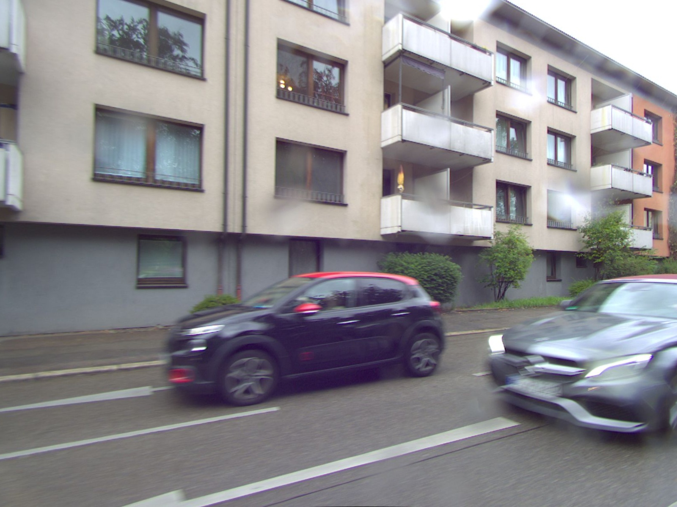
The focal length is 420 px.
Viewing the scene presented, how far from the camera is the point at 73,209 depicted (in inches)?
374

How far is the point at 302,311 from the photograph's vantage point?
528 centimetres

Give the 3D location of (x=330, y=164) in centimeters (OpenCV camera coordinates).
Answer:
(-24, -269, 1314)

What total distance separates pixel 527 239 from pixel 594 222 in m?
3.89

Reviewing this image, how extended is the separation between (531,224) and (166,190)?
14.6 m

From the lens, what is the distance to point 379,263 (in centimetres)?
1390

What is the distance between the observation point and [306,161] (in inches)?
498

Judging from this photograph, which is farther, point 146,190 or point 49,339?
point 146,190

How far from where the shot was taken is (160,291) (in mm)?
10712

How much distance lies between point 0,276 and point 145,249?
283 centimetres

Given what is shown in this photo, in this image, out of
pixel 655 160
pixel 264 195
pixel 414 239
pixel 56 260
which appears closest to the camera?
pixel 56 260

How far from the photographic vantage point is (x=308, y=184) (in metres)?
12.7

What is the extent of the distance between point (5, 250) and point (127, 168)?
293cm

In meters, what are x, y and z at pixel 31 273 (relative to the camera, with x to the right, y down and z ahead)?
(-6.61, 0.41, 9.44)

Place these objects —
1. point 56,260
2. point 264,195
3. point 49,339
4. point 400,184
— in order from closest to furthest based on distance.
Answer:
1. point 49,339
2. point 56,260
3. point 264,195
4. point 400,184

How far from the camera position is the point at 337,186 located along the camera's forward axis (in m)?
13.3

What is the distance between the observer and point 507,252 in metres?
15.0

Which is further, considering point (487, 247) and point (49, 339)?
point (487, 247)

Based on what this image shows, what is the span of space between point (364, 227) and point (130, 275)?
22.0 ft

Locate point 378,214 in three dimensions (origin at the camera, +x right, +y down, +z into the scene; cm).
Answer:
(133, -122, 1361)

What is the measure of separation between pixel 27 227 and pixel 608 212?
21.4 m

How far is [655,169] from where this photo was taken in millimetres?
24444

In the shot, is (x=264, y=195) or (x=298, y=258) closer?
(x=264, y=195)
